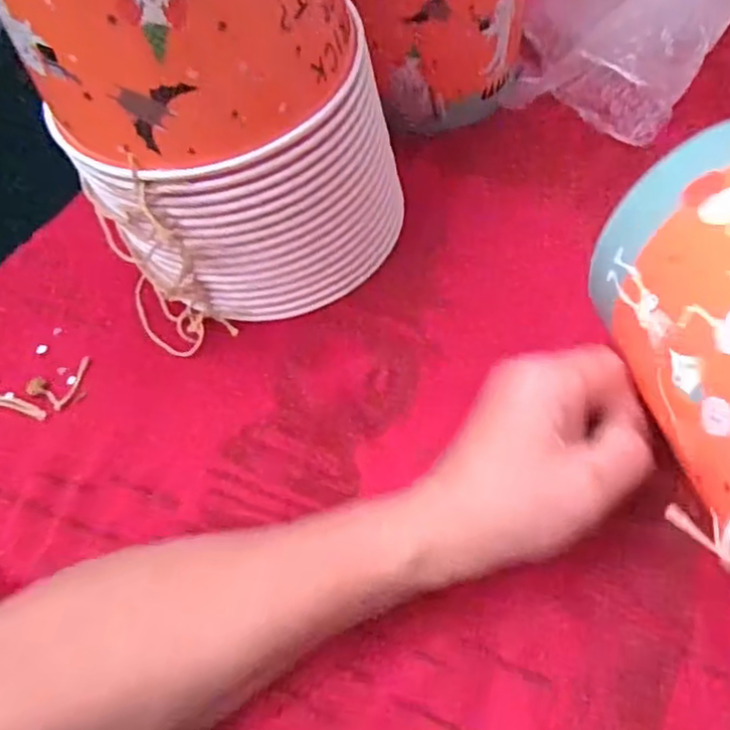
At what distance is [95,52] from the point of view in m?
0.276

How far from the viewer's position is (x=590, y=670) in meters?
0.288

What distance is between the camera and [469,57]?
42.9 centimetres

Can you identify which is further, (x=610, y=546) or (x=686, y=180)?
(x=610, y=546)

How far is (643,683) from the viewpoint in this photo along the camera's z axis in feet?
0.925

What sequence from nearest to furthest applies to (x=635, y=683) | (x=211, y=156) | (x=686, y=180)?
(x=686, y=180) < (x=635, y=683) < (x=211, y=156)

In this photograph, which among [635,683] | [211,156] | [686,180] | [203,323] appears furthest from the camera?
[203,323]

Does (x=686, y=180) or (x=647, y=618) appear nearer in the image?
(x=686, y=180)

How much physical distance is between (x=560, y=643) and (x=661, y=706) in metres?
0.047

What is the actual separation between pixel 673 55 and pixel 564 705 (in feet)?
1.158

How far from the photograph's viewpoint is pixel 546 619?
0.300 metres

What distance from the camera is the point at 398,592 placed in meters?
0.273

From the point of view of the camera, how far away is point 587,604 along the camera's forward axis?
299 mm

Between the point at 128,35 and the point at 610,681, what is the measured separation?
0.327 meters

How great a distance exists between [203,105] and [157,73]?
0.068 ft

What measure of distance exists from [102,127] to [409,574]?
232 mm

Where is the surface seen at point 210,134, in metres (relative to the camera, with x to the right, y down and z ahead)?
(-0.066, -0.104, 0.307)

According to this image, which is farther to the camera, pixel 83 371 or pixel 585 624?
pixel 83 371

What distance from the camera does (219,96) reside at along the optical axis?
29.1cm

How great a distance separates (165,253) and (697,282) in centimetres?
26.9

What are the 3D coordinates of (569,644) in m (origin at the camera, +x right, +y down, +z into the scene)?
(0.092, 0.121, 0.294)

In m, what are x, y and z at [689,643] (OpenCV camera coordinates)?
(0.142, 0.120, 0.283)

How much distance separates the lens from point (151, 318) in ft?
1.415
